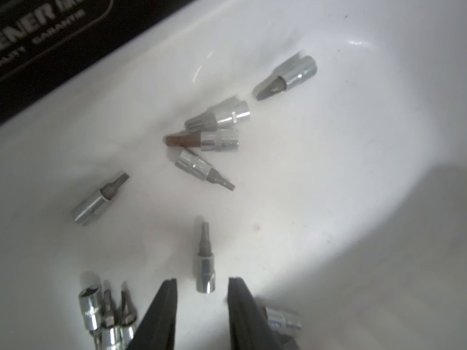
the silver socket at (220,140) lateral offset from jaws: right by 9 millimetres
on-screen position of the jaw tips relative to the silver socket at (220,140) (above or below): below
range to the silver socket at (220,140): 121 millimetres
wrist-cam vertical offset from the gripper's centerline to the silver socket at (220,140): up by 44 millimetres
